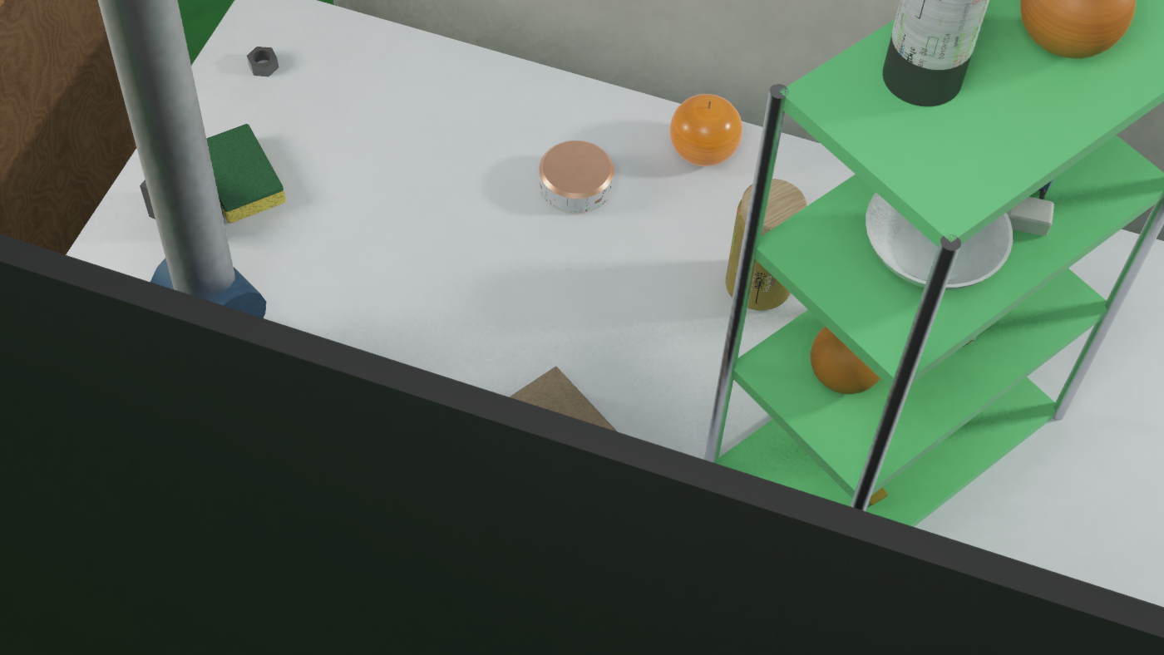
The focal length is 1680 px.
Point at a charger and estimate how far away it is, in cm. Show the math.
Location: (1033, 215)
Edge pixels: (1015, 230), (1053, 205)
Span in the image = √((1053 - 1015)² + (230 - 205)²) = 45 px
True span ≈ 3.7 cm
Distance from the camera = focal length × true span / span in the image = 1680 × 3.7 / 45 = 138.1 cm
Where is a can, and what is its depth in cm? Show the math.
Location: (575, 176)
Edge pixels: (539, 177), (613, 177)
Span in the image = 613 - 539 = 74 px
True span ≈ 8.4 cm
Distance from the camera = focal length × true span / span in the image = 1680 × 8.4 / 74 = 190.7 cm
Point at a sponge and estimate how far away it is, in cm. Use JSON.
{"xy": [243, 174], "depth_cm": 188.9}
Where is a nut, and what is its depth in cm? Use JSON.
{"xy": [262, 56], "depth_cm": 201.8}
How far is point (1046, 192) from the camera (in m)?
1.436
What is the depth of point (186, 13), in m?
2.955
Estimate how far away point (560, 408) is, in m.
1.712
